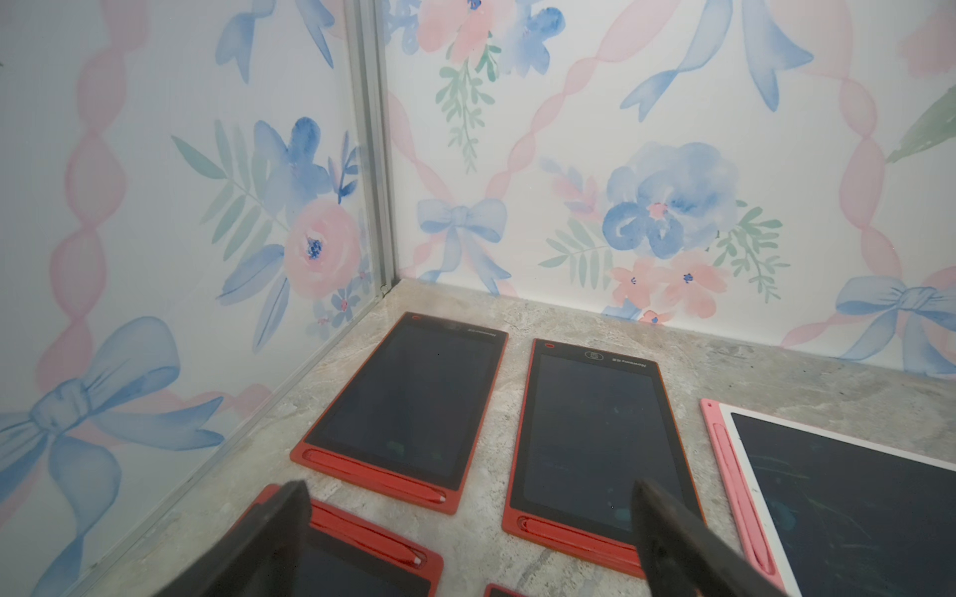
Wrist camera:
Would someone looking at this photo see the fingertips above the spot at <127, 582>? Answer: Yes.
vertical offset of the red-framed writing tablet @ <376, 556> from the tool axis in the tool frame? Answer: Down by 144 millimeters.
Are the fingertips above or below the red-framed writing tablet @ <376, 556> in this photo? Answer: Above.
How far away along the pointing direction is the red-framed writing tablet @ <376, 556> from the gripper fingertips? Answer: 61 millimeters.
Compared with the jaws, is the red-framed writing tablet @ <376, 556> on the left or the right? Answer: Left.
